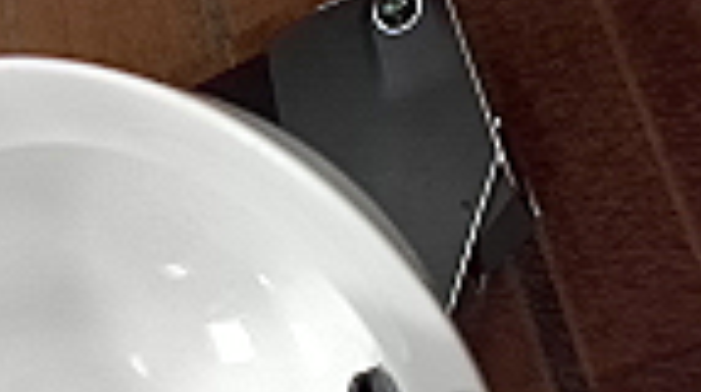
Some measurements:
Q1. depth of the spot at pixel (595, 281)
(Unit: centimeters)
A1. 67.1 cm.

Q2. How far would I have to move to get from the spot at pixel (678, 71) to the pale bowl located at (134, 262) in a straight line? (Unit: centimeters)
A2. 76.6 cm.

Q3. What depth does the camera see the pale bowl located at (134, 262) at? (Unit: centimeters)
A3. 14.7 cm.

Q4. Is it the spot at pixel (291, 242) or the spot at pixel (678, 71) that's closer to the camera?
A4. The spot at pixel (291, 242).

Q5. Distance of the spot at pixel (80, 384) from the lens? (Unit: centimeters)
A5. 14.3 cm.

